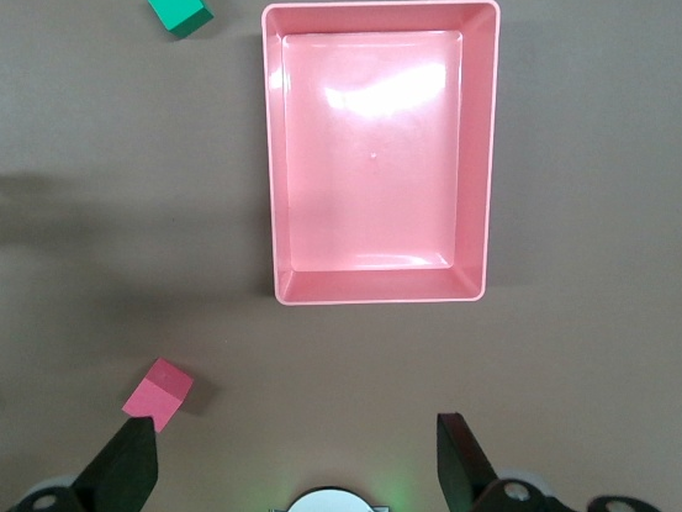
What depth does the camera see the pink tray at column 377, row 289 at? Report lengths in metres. 0.58
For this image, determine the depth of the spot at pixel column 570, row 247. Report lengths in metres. 0.64
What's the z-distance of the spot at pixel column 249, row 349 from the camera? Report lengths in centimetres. 68
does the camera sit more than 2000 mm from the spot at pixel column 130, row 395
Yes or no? No.
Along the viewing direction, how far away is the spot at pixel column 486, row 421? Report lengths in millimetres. 713
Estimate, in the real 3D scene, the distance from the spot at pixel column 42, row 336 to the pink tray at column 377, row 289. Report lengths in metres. 0.48
